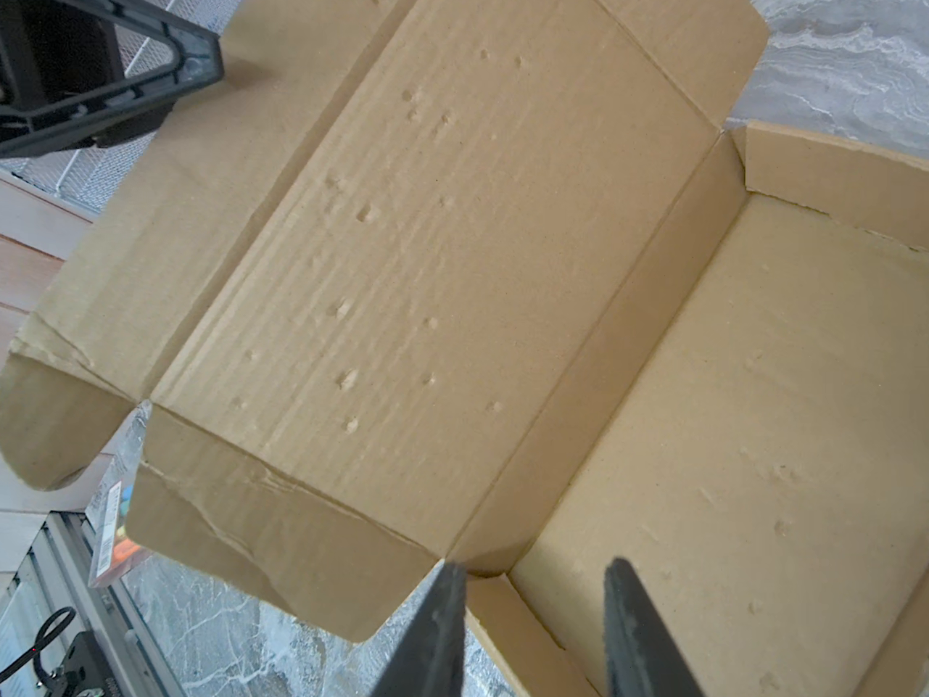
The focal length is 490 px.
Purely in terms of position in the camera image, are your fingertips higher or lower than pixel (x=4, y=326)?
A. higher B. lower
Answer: B
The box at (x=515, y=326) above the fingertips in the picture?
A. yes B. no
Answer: A
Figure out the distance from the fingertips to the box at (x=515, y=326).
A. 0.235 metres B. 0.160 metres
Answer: B
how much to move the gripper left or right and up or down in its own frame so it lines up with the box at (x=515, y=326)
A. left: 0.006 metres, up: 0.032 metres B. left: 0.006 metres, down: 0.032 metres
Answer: B
